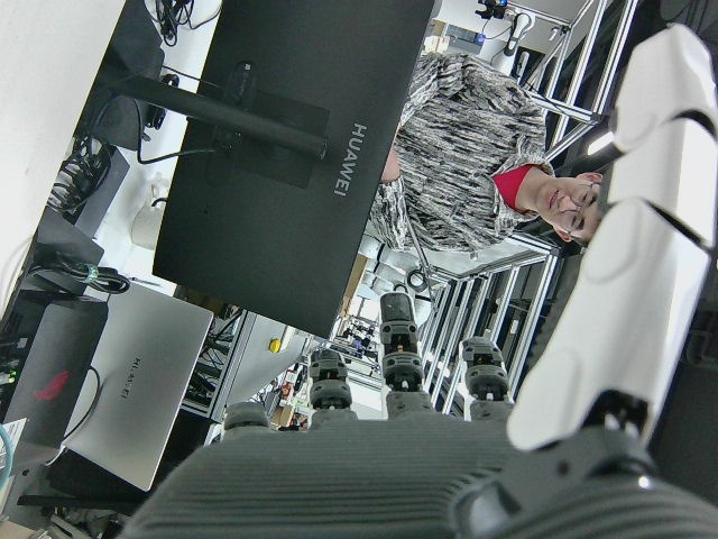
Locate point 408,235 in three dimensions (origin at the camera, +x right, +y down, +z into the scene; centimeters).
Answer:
(14.4, -11.3, 154.3)

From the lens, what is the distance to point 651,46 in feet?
0.341

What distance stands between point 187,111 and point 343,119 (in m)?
0.219

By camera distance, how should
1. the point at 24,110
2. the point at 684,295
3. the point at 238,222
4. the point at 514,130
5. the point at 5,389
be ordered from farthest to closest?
1. the point at 514,130
2. the point at 238,222
3. the point at 5,389
4. the point at 24,110
5. the point at 684,295

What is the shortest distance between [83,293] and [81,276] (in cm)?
11.6

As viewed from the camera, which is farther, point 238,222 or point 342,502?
point 238,222

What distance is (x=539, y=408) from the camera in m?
0.087

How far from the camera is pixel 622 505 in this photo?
70 mm

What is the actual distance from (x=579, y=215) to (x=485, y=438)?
49.64 inches

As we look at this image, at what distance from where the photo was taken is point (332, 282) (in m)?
0.778

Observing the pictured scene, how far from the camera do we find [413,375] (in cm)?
19.9

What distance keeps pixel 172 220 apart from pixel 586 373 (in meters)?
0.831

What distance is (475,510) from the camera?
8.3 centimetres

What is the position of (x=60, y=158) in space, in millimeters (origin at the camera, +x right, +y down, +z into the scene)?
(-346, -132, 597)

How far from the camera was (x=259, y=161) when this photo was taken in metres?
0.792

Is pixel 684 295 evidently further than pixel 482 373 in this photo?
No

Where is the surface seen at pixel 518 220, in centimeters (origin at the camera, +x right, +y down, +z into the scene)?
(44.1, -14.7, 144.9)

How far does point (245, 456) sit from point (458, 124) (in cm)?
140.0

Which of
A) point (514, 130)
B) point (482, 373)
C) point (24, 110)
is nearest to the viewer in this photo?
point (482, 373)

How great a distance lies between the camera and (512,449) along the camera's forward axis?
0.094 meters

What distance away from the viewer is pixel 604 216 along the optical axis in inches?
3.81

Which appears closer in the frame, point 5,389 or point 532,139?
point 5,389

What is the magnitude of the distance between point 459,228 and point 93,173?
97.6cm
